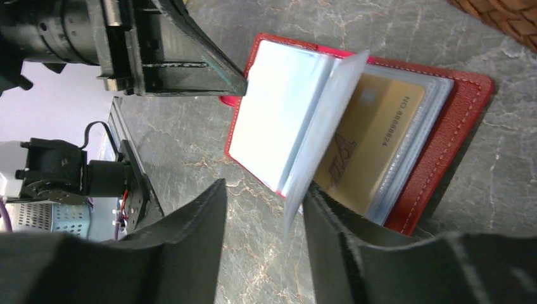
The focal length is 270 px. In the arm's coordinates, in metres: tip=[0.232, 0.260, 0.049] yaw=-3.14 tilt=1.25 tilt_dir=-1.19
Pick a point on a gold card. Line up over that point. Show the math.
Gold card: pixel (385, 101)
Where the gripper would land: (314, 187)
Error right in the picture ≈ 0.058 m
Error up in the picture ≈ 0.038 m
Picture right, in the arm's axes = (cos(yaw), sin(yaw)) = (cos(-3.14), sin(-3.14)) = (-1.000, -0.002)
Picture up, in the arm's axes = (-sin(yaw), cos(yaw)) = (0.002, -1.000)
Move = error right * picture right + error up * picture up = 0.058 * (-1.000, -0.002) + 0.038 * (0.002, -1.000) = (-0.058, -0.038) m
Target = tip + move = (0.232, 0.260) + (-0.058, -0.038) = (0.174, 0.222) m
Length of the move = sqrt((-0.058)^2 + (-0.038)^2) = 0.069 m
Lined up to begin with (within 0.02 m)? 0.069 >= 0.02, so no
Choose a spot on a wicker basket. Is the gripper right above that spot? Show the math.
Wicker basket: pixel (510, 15)
Where the gripper would land: (314, 187)
Error right in the picture ≈ 0.107 m
Error up in the picture ≈ 0.051 m
Picture right, in the arm's axes = (cos(yaw), sin(yaw)) = (cos(-3.14), sin(-3.14)) = (-1.000, -0.002)
Picture up, in the arm's axes = (-sin(yaw), cos(yaw)) = (0.002, -1.000)
Move = error right * picture right + error up * picture up = 0.107 * (-1.000, -0.002) + 0.051 * (0.002, -1.000) = (-0.107, -0.051) m
Target = tip + move = (0.232, 0.260) + (-0.107, -0.051) = (0.125, 0.209) m
Length of the move = sqrt((-0.107)^2 + (-0.051)^2) = 0.119 m
Lined up (within 0.02 m)? 0.119 >= 0.02, so no
